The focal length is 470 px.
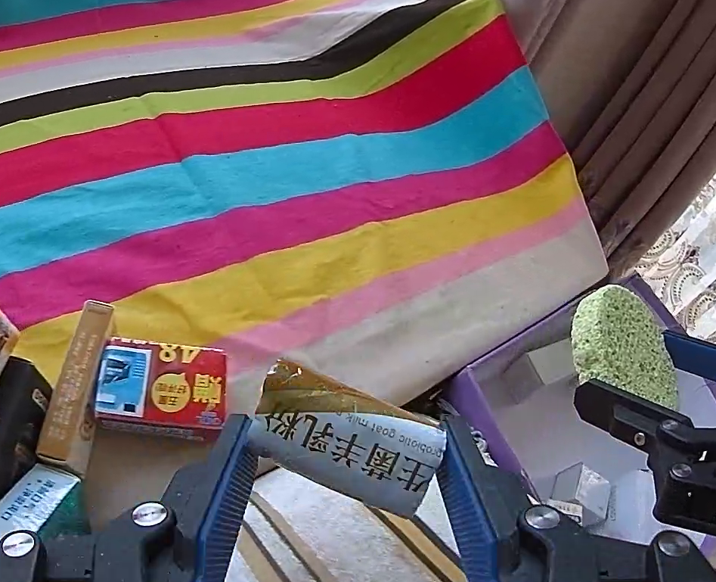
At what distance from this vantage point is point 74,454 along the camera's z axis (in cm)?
15.4

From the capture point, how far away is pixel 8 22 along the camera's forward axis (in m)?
0.347

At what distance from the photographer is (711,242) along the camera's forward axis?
34.64 inches

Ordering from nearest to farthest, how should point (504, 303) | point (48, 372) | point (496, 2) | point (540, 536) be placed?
point (540, 536), point (48, 372), point (504, 303), point (496, 2)

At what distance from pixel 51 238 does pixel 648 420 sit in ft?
1.009

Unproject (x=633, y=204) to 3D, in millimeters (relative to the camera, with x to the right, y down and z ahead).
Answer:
(608, -193, 890)

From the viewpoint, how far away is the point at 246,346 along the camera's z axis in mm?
240

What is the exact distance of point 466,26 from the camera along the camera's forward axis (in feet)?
1.478

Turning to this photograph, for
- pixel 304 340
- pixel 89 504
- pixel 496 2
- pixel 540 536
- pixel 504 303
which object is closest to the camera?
pixel 540 536

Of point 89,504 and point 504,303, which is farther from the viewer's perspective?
point 504,303

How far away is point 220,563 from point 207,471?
0.019m

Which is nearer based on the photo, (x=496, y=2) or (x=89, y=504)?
(x=89, y=504)

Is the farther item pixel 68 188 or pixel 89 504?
pixel 68 188

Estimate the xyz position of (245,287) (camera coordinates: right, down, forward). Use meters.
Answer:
(-0.065, -0.002, 0.263)

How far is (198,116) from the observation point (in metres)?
0.355

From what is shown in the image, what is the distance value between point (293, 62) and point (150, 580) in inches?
20.22

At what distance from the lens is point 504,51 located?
440mm

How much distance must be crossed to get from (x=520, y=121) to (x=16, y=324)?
1.552 feet

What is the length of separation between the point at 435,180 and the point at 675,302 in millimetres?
948

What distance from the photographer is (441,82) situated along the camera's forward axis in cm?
46.6

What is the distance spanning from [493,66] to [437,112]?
8.3 cm

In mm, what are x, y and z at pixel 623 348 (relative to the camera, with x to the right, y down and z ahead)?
(108, 23, 168)

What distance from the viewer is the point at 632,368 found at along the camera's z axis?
0.166 meters
